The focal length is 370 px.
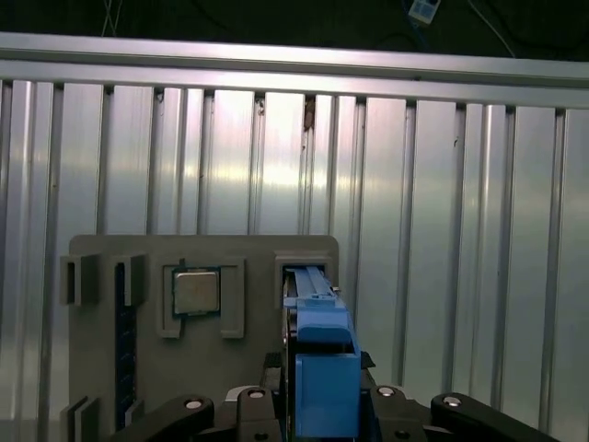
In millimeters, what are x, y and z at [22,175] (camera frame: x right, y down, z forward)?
(-215, -40, 288)

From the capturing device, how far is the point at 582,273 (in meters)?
0.290

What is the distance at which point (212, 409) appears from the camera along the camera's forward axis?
0.106 metres

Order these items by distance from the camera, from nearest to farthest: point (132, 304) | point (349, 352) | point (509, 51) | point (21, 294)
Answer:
point (349, 352) → point (132, 304) → point (21, 294) → point (509, 51)

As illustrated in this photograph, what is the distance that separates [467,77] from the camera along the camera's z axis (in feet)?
0.953

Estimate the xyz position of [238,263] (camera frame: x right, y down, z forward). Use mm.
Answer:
(-40, 29, 272)

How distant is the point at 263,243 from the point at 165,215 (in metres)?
0.082

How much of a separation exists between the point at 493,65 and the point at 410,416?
11.37 inches

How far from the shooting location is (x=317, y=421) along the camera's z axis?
115mm

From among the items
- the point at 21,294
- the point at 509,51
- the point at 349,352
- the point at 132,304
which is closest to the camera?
the point at 349,352

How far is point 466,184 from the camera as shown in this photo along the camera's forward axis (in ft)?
0.951

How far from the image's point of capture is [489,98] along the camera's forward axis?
0.945 ft

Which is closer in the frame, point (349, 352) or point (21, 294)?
point (349, 352)

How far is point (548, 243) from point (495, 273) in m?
0.051

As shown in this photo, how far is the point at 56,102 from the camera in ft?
0.952

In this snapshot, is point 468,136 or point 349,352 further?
point 468,136

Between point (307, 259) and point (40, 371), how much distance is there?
23.3 centimetres

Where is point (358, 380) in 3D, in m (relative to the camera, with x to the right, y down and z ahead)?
(0.021, 0.050, 0.117)

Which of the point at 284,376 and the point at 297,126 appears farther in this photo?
the point at 297,126

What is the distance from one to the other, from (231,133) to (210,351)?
6.67 inches

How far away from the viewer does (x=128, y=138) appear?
289 mm

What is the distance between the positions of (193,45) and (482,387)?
35.6cm

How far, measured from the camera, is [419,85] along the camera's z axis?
11.34 inches
